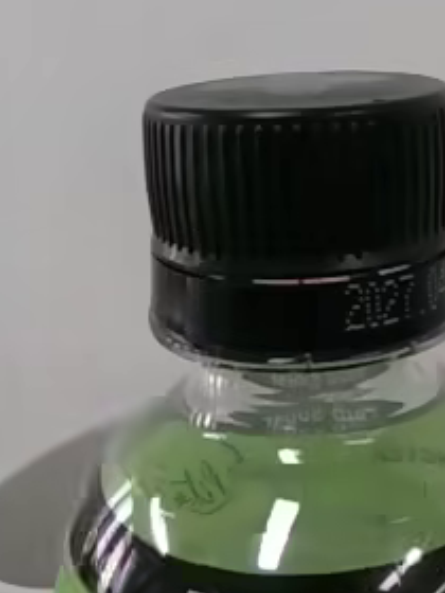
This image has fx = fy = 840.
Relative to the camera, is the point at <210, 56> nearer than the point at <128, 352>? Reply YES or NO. YES
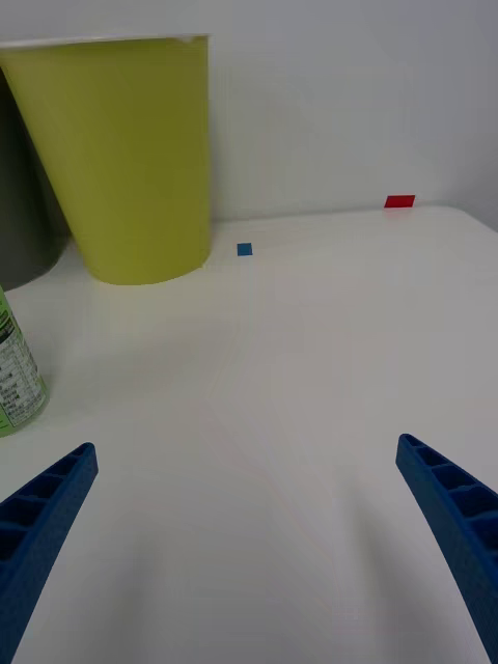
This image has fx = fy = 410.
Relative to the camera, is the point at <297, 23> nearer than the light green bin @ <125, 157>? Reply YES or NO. NO
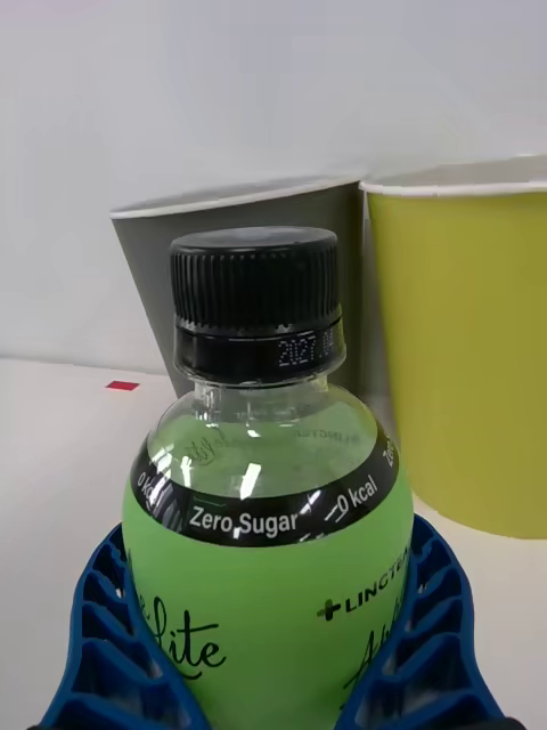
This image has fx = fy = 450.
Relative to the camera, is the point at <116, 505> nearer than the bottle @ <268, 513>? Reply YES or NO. NO
